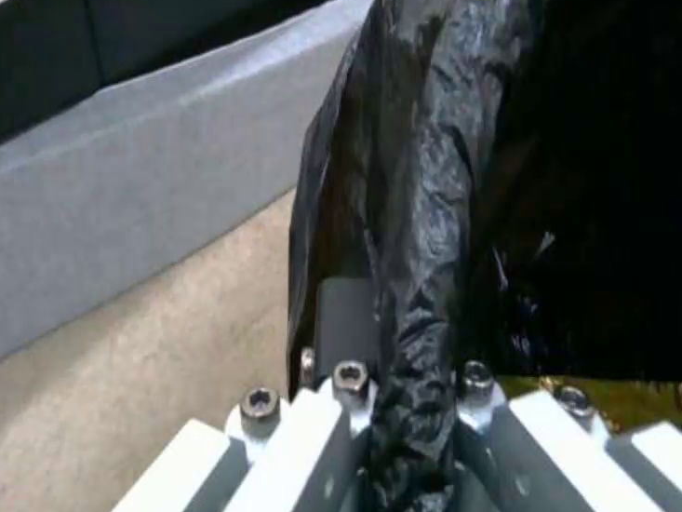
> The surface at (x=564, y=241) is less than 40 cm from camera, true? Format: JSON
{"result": true}
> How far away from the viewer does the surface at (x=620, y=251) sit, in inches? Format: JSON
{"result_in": 9.8}
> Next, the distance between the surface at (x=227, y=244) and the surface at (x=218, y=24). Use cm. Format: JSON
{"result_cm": 21.2}
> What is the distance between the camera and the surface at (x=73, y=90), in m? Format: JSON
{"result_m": 0.422}
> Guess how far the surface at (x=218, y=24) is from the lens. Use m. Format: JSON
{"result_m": 0.510}
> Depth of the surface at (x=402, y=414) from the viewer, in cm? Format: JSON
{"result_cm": 9.0}
